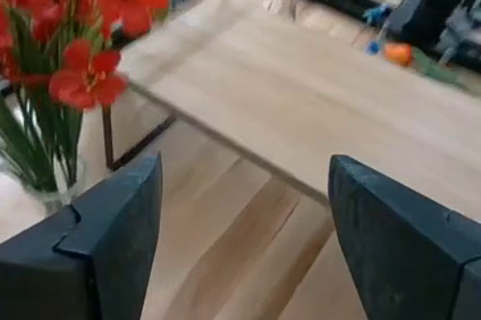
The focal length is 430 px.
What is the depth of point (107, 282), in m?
0.067
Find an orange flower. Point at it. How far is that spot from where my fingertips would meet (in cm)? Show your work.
Where the fingertips would meet: at (252, 176), depth ≈ 11.0 cm
Orange flower: at (87, 85), depth ≈ 20.2 cm
Forward = object depth − fingertip depth = 20.2 − 11.0 = 9.2 cm
Right of the fingertips ≈ -6.9 cm
Down from the fingertips ≈ -2.7 cm
Distance = √(forward² + right² + down²) = √(9.2² + (-6.9)² + (-2.7)²) = 11.8 cm
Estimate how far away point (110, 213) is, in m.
0.072
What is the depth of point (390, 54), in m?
0.671
